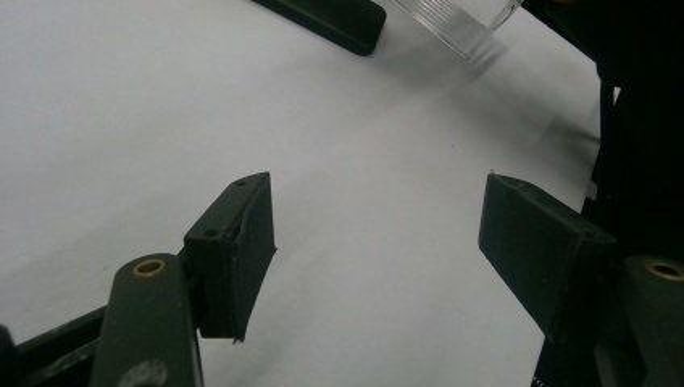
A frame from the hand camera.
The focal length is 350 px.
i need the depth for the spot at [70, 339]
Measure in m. 0.059
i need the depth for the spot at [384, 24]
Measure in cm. 32.9
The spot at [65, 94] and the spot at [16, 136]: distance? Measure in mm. 31
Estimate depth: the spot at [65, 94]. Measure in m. 0.176
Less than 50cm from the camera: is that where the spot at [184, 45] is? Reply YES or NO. YES
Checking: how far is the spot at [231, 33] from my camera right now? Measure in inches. 9.6
